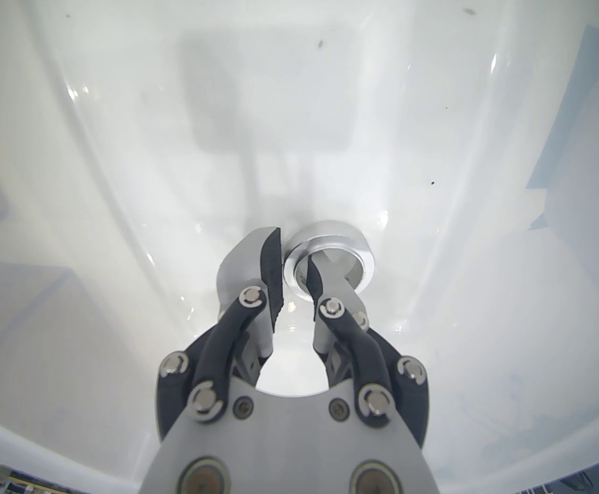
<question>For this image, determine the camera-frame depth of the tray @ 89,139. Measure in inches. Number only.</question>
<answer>3.7</answer>
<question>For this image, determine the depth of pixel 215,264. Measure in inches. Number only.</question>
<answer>5.3</answer>
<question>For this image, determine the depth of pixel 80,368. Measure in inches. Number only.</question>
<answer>5.3</answer>
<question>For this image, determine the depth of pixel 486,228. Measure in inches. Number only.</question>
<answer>4.8</answer>
